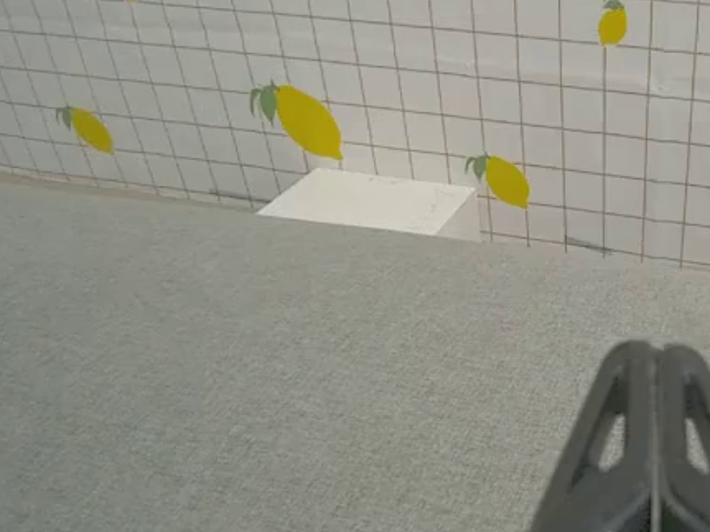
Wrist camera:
Q: Say whether the point at (244,318) sits closer to the lens than the point at (287,78) does.
A: Yes.
Q: How far away does the point at (247,264) sit from the point where this was shot (inches)? A rough figure will do. Number only.
A: 18
Q: Give me the range from the camera to the point at (366,300). Report lengths in inches. A rough figure will do. Number only.
A: 16
